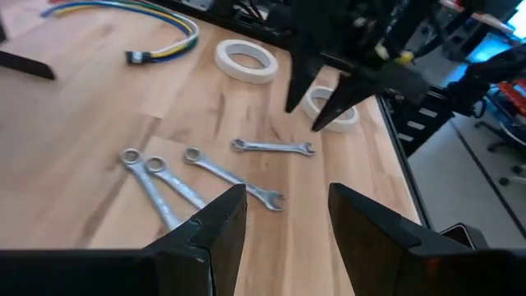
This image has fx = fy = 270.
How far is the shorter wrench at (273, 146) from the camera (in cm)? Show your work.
Real span ≈ 11.7 cm
Edges: (231, 144), (313, 149)
Span in the image = √((313 − 231)² + (149 − 144)²) = 82 px
Depth = focal length × real span ÷ span in the image = 270 × 11.7 ÷ 82 = 38.5 cm
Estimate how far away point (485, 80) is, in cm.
58.4
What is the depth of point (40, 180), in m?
0.238
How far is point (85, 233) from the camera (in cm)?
22.0
